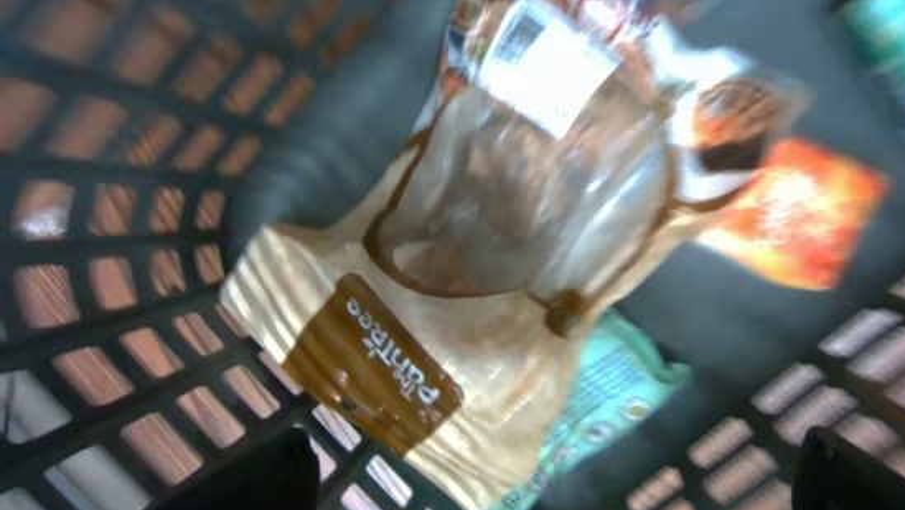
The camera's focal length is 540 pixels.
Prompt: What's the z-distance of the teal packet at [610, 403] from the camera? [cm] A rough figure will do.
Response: Roughly 23cm.

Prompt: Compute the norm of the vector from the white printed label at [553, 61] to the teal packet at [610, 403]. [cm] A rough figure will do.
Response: About 14cm.

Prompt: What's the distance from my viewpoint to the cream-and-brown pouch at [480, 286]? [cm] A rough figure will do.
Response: It's about 22cm away.

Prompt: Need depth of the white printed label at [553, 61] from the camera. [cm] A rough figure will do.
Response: Roughly 21cm.

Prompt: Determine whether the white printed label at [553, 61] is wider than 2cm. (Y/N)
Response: Y

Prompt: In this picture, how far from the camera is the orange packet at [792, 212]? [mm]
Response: The orange packet at [792, 212] sits about 213mm away.

